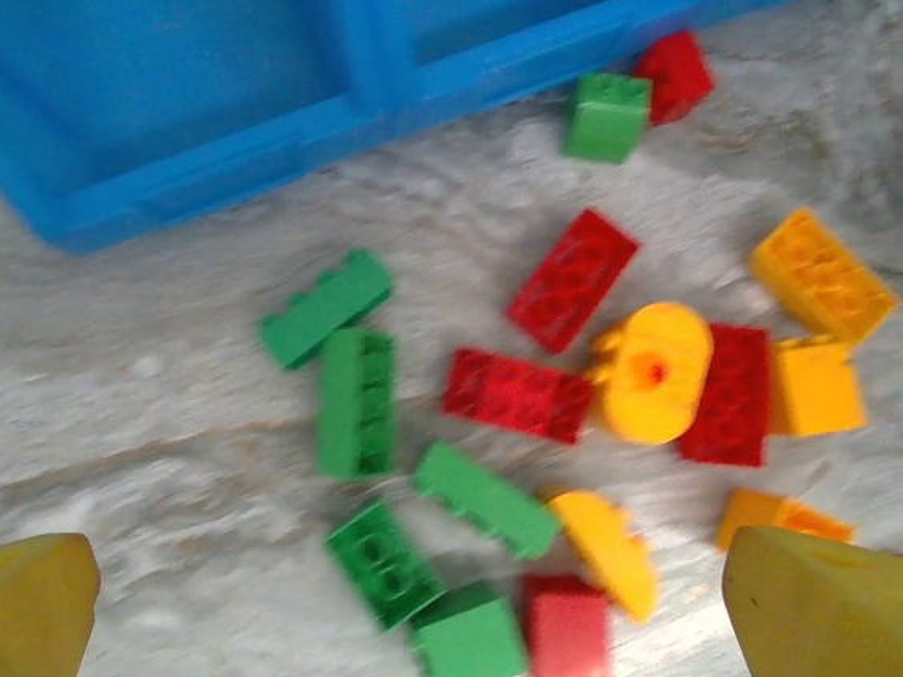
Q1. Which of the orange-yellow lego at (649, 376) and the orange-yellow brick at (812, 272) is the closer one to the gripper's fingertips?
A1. The orange-yellow lego.

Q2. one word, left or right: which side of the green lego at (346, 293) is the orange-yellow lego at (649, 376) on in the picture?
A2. Right.

